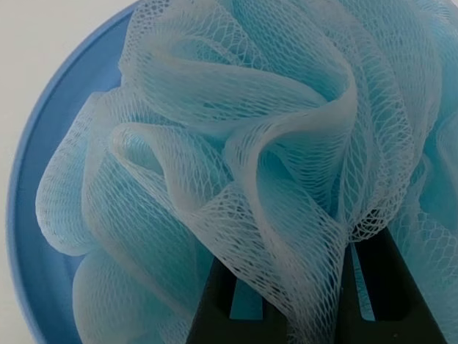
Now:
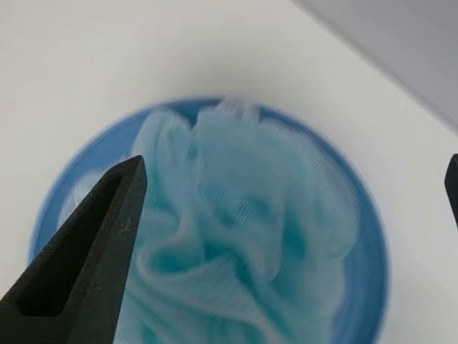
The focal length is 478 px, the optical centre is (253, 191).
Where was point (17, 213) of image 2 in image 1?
[5, 137]
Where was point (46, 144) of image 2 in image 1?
[40, 42]
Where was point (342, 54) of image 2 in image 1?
out of view
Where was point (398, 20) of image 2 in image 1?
out of view
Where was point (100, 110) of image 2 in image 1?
out of view
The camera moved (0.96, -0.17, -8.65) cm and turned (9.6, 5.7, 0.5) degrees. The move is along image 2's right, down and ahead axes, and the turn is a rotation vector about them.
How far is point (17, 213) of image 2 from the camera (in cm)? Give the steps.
Same point in image 1: (5, 137)
Lens distortion: small
With the camera's turn undone = (5, 137) rotated by (-9.6, -5.7, -0.5) degrees = (-58, 219)
Parallax in x = -58 - 17 = -75 px
Pixels from centre = -58 - 253 = -311 px
Depth = (focal length * move right - pixels from centre * move ahead) / parallax = (478 * 0.96 - (-311) * (-8.65)) / (-75) = (458.88 - 2690.15) / (-75) = -2231.27 / (-75) = 29.8 cm
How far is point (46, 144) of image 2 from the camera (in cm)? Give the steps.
Same point in image 1: (40, 42)
Lens distortion: small
With the camera's turn undone = (40, 42) rotated by (-9.6, -5.7, -0.5) degrees = (-11, 123)
Parallax in x = -11 - 46 = -57 px
Pixels from centre = -11 - 253 = -264 px
Depth = (focal length * move right - pixels from centre * move ahead) / parallax = (478 * 0.96 - (-264) * (-8.65)) / (-57) = (458.88 - 2283.6) / (-57) = -1824.72 / (-57) = 32.0 cm
